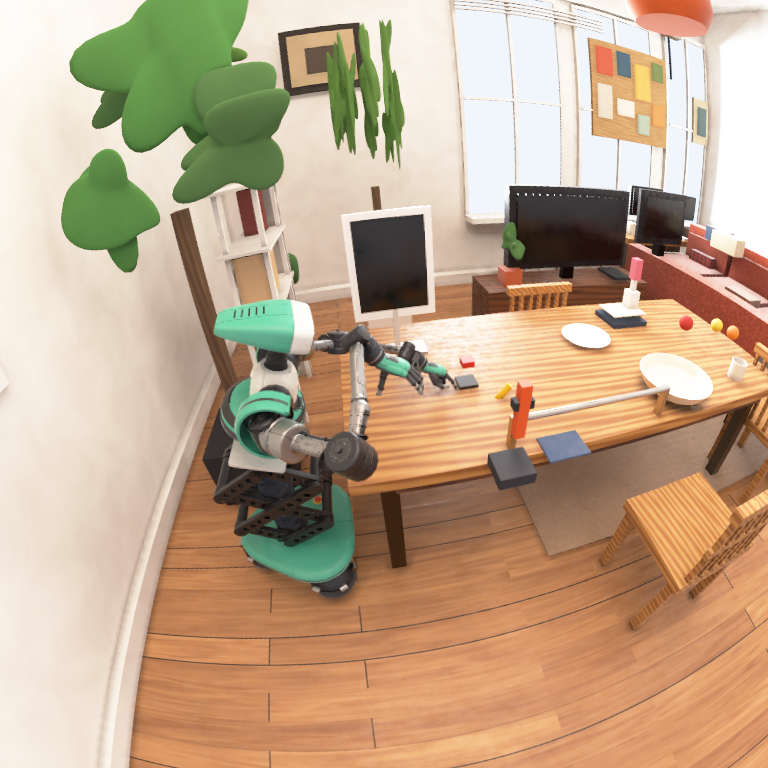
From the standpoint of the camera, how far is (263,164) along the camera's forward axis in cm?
125.4

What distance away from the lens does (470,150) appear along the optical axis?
368.4cm

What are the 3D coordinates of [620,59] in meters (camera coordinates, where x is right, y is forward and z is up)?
(2.869, 2.947, 3.937)

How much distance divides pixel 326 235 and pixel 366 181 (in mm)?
751

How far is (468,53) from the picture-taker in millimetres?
3035

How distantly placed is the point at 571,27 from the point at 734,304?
3618 millimetres

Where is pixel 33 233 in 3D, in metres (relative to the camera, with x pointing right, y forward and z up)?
(-1.451, 1.070, 0.623)

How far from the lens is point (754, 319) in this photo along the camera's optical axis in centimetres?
204.7

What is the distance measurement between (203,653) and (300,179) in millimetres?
4144

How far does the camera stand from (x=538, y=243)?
291.8 cm

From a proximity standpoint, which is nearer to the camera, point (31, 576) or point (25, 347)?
point (31, 576)

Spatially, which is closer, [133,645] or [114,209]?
[114,209]

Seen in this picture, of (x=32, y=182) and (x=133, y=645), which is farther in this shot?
(x=133, y=645)

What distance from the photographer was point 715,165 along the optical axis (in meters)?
3.56

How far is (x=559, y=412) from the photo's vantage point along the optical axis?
3.806 ft

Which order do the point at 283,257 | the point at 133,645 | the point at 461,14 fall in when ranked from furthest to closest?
the point at 461,14 > the point at 283,257 > the point at 133,645

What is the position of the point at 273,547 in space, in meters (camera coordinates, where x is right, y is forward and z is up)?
(-0.473, 1.529, -0.700)

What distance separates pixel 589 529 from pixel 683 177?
540.7cm

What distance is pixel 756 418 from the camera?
1491 mm

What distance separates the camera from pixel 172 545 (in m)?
1.82

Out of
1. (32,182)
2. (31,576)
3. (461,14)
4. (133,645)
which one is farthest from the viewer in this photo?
(461,14)

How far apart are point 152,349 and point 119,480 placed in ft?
2.92

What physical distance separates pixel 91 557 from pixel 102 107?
2.05m
